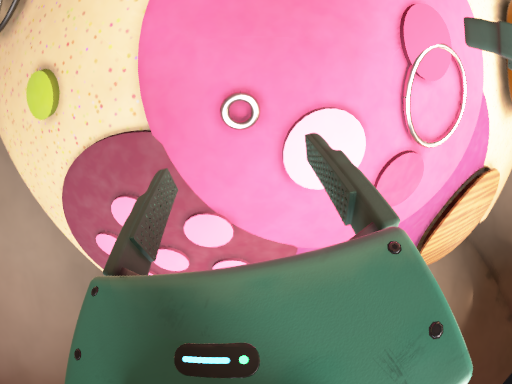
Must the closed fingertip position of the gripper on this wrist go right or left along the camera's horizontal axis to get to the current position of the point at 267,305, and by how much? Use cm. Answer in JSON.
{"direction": "right", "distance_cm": 1.7}

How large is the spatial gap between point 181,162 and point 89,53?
30.8cm

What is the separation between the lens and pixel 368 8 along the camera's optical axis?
0.653 ft

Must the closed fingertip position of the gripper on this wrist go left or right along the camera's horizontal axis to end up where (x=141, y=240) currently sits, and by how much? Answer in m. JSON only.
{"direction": "left", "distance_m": 0.046}

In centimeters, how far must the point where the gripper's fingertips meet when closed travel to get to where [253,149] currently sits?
22.8

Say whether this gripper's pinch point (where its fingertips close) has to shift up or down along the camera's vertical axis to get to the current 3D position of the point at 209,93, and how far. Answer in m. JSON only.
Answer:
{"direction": "up", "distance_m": 0.140}

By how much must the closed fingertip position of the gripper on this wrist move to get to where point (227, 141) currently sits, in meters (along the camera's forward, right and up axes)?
(0.205, -0.037, 0.070)

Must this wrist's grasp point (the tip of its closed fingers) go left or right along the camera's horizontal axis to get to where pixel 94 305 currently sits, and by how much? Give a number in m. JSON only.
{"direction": "left", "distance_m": 0.039}

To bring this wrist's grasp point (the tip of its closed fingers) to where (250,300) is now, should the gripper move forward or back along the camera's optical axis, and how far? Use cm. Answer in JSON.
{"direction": "back", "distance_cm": 10.3}

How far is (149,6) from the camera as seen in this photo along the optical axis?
184 mm

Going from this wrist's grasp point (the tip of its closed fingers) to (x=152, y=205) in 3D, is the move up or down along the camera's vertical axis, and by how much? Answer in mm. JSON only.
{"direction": "down", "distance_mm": 30}

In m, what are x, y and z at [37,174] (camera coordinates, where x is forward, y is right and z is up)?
(0.338, -0.670, 0.054)

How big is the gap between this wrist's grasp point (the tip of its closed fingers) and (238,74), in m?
0.214

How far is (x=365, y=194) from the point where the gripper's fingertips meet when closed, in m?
0.094

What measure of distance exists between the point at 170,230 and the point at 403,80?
0.654 metres

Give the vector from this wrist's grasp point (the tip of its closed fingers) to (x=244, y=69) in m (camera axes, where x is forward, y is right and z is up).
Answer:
(0.129, -0.004, 0.173)

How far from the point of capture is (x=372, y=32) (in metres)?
0.229

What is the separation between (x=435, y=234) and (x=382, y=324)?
96.4 cm

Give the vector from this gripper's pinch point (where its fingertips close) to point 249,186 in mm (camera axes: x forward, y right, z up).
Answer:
(271, 1, -10)

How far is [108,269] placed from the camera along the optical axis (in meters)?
0.069
